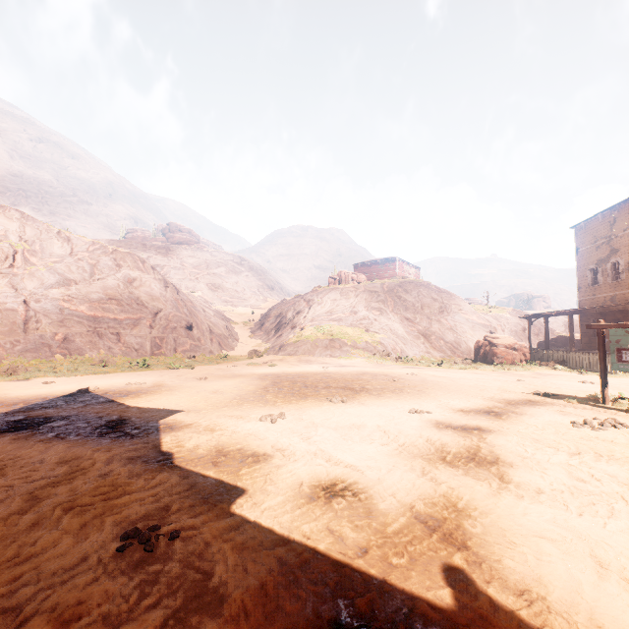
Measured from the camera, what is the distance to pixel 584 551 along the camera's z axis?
2.82 metres

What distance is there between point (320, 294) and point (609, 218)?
2497cm

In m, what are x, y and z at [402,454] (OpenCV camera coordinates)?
(1.43, 2.27, 5.10)

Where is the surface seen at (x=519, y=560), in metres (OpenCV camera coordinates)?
(1.76, 2.12, 2.70)

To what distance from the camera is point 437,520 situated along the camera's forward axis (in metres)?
3.31

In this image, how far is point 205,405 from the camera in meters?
8.76

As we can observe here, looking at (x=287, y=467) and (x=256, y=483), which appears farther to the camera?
(x=287, y=467)

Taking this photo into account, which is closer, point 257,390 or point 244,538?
point 244,538

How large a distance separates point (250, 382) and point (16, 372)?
11.3 m

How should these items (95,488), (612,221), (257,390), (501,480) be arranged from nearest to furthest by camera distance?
(95,488) < (501,480) < (257,390) < (612,221)

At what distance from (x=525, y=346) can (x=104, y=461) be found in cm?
2335

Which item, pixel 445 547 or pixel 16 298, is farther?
pixel 16 298

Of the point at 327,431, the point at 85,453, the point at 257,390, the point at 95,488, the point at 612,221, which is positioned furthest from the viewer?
the point at 612,221

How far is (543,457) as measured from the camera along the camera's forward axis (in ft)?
15.1

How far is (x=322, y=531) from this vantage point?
10.1 feet

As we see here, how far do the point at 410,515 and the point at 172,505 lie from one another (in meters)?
2.65

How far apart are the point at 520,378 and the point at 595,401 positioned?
517 cm

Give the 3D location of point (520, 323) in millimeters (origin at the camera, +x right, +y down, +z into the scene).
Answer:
(24326, 1103, 37156)

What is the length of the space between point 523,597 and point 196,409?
24.8 ft

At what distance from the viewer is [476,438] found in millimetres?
5445

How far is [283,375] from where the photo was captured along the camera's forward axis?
15102mm

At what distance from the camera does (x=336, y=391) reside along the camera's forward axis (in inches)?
432

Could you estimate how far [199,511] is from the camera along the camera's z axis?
344 centimetres
